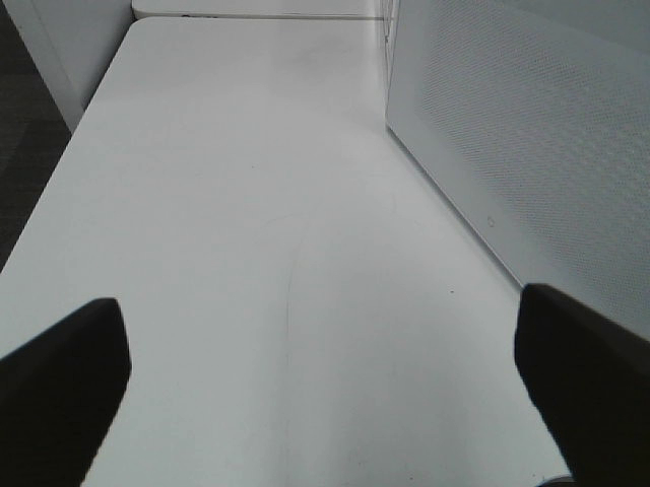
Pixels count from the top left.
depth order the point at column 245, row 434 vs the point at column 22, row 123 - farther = The point at column 22, row 123
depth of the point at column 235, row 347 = 39.5 cm
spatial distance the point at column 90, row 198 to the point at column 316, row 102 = 26.7 cm
